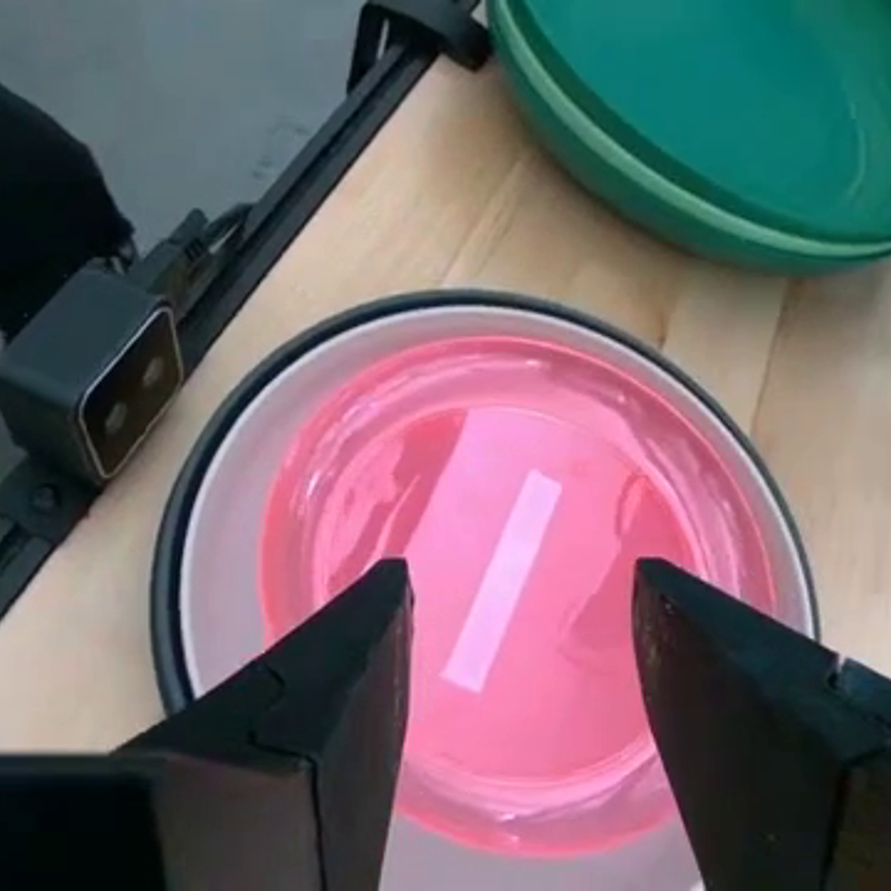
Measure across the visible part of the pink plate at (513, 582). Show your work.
Physical size ~ 15.3 cm
Edges: (399, 801), (608, 363)
Size in the image = sqrt((608 - 399)**2 + (801 - 363)**2) = 485 px
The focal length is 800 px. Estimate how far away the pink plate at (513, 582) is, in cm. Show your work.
Distance = focal length * physical size / size in the image = 800 * 15.3 / 485 = 25.2 cm
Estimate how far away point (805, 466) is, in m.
0.33
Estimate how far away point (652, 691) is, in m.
0.10
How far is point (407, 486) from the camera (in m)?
0.25
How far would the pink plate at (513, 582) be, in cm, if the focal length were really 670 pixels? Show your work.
Distance = focal length * physical size / size in the image = 670 * 15.3 / 485 = 21.1 cm
